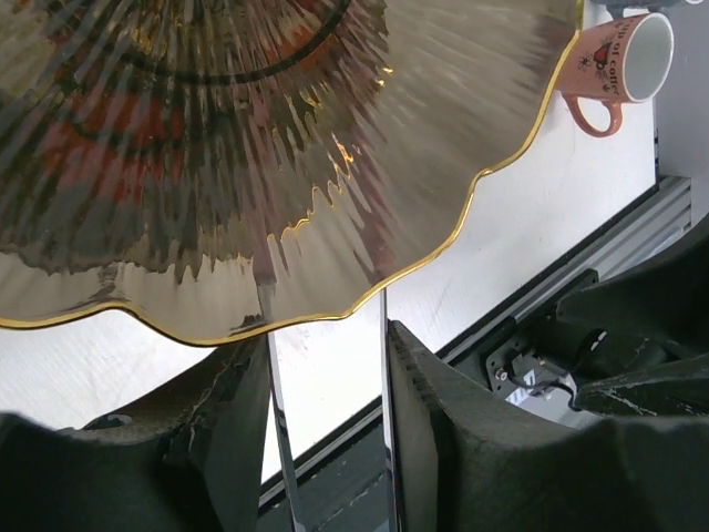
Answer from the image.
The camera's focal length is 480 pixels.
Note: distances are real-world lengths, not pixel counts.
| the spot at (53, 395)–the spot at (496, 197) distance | 42.2 cm. |
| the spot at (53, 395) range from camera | 32.0 cm. |
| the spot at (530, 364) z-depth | 59.3 cm. |
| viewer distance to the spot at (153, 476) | 5.1 cm. |
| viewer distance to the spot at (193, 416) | 7.4 cm. |
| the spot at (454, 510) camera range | 6.5 cm. |
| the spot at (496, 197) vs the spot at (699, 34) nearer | The spot at (496, 197). |
